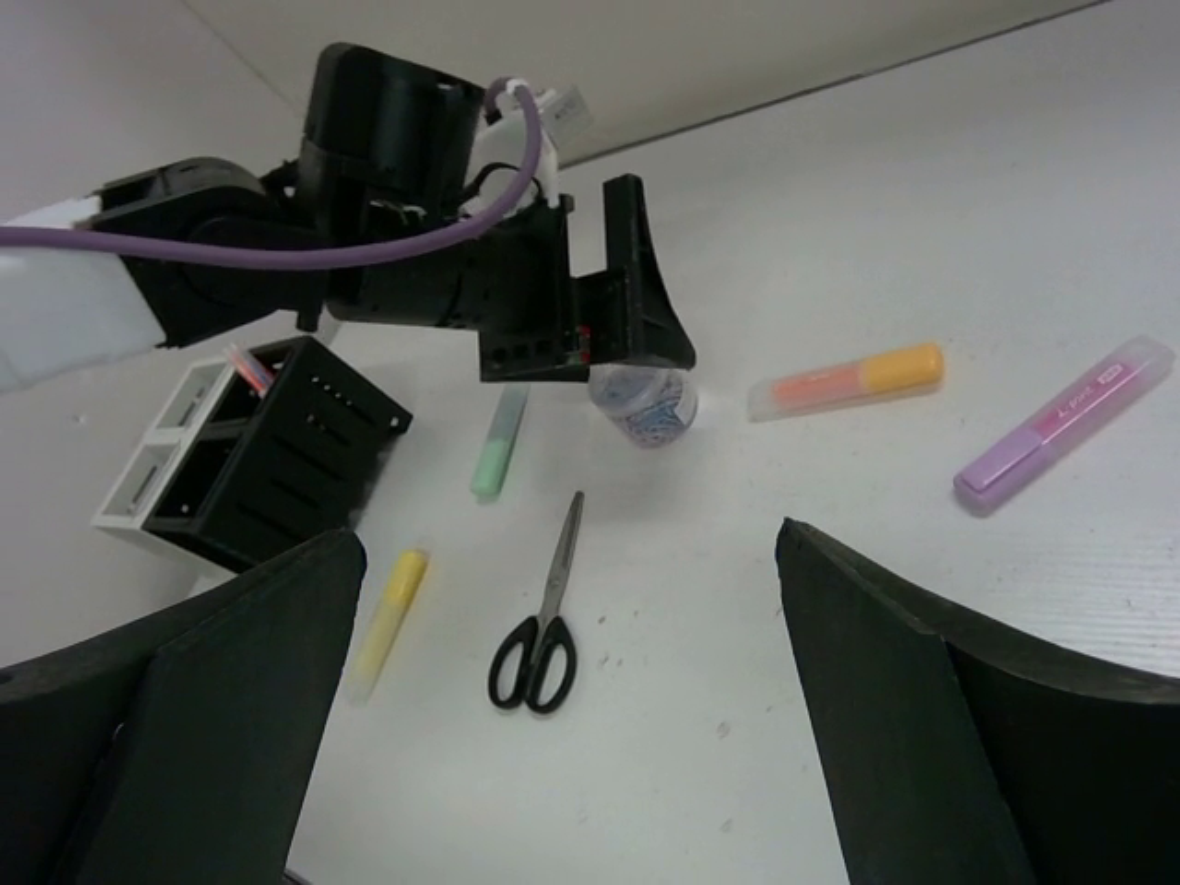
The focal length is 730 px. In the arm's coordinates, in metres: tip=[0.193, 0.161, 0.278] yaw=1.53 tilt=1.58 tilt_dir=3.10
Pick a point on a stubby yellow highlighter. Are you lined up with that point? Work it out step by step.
Stubby yellow highlighter: pixel (408, 572)
Where the gripper would land, going straight down: (902, 813)
Error right in the image ≈ -0.314 m
Error up in the image ≈ 0.208 m
Image right, in the arm's axes = (cos(yaw), sin(yaw)) = (cos(1.53), sin(1.53)) = (0.041, 0.999)
Image up, in the arm's axes = (-sin(yaw), cos(yaw)) = (-0.999, 0.041)
Move = error right * image right + error up * image up = -0.314 * (0.041, 0.999) + 0.208 * (-0.999, 0.041) = (-0.221, -0.305) m
Target = tip + move = (0.193, 0.161) + (-0.221, -0.305) = (-0.028, -0.144) m
Length of the move = sqrt((-0.221)^2 + (-0.305)^2) = 0.377 m
Lined up (within 0.02 m)? 0.377 >= 0.02, so no
